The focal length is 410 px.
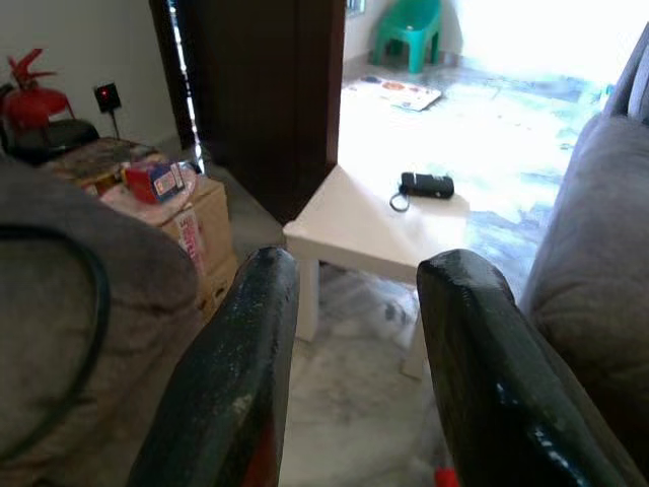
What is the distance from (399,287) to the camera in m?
1.157

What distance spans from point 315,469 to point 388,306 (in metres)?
0.448

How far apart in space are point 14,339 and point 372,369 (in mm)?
740

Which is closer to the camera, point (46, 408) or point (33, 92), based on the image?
point (46, 408)

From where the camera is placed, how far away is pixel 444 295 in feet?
0.268

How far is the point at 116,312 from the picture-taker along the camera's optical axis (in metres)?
0.378

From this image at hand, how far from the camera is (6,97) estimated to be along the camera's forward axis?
3.397 ft

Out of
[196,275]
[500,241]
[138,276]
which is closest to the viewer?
[138,276]

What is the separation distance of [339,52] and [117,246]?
25.50 inches

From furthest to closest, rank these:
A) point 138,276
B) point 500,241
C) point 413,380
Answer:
point 500,241 → point 413,380 → point 138,276

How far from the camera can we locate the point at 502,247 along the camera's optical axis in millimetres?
1311

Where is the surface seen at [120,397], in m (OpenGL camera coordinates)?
(-0.203, -0.151, -0.398)

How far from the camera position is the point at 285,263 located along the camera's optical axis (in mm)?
91

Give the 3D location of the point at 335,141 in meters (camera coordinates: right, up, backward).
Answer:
(0.015, 0.241, -0.983)

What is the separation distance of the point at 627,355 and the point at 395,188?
24.01 inches

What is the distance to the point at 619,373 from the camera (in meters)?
0.382

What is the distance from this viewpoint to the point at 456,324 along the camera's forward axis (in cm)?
7.4

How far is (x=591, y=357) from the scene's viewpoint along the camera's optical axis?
1.283 feet

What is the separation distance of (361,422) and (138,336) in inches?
23.74

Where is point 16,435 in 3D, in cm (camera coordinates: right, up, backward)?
(-25.1, -15.6, -33.0)

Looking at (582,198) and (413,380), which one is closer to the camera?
(582,198)

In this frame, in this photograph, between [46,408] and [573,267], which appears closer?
[46,408]

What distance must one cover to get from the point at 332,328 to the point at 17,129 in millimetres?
952
